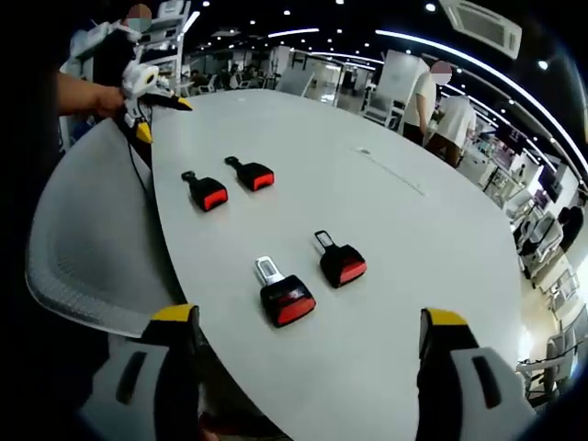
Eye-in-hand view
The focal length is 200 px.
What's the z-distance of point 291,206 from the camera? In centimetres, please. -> 33.9 centimetres
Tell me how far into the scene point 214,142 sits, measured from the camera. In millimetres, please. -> 495 millimetres
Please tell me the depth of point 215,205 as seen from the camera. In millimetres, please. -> 304 millimetres
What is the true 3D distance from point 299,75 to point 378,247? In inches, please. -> 74.3 inches
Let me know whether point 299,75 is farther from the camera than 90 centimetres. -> yes
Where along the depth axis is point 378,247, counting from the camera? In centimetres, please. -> 30.1 centimetres
